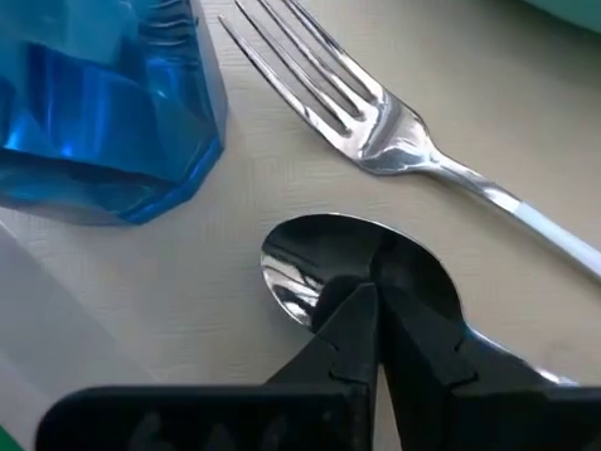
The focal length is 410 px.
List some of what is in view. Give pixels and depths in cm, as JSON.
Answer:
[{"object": "fork", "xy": [369, 119], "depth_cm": 12.1}, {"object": "spoon", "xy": [313, 262], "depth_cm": 11.1}]

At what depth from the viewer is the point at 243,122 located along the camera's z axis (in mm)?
124

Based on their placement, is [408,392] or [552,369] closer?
[408,392]

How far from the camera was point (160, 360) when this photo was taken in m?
0.11

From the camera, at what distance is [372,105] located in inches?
4.83

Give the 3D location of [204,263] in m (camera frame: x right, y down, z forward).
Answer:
(-0.025, 0.010, 0.113)

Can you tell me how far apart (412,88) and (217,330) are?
0.09 m

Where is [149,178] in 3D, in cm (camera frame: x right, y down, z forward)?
(-3.7, -1.2, 10.4)

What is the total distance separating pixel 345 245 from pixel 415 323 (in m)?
0.04

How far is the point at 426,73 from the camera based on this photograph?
0.13 metres

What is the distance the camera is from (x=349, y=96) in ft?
0.41

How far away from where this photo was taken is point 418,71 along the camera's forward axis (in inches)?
4.97

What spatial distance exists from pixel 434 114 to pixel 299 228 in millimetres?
55

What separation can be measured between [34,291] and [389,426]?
9.8cm

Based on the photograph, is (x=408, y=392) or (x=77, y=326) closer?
(x=408, y=392)

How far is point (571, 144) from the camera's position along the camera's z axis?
0.12 m

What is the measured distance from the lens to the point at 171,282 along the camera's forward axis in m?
0.11

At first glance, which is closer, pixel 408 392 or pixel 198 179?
pixel 408 392
